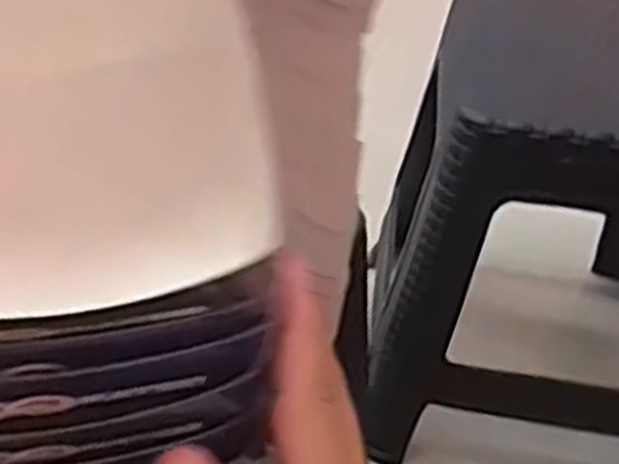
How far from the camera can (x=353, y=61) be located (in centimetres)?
37.0

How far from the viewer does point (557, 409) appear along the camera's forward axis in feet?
3.317

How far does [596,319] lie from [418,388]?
451mm

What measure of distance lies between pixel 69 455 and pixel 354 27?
18.3 centimetres

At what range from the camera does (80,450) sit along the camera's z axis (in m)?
0.313

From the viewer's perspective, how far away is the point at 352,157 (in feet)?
1.339

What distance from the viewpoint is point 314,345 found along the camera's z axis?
304 mm

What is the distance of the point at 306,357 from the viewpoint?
30.3 cm

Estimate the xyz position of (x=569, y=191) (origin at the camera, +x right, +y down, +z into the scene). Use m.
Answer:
(0.337, -0.053, 1.274)

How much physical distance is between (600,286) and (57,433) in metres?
1.173

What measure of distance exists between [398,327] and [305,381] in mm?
714

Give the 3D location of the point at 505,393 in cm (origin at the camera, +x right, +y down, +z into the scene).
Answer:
(20.4, 16.9, 102.6)

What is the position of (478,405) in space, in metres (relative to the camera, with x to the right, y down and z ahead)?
(0.179, 0.184, 1.043)

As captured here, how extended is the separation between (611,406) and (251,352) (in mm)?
796

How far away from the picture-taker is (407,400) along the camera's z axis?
1.053 m

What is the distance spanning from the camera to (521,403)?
1.023 metres

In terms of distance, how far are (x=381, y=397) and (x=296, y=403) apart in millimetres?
752

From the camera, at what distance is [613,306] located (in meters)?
1.369
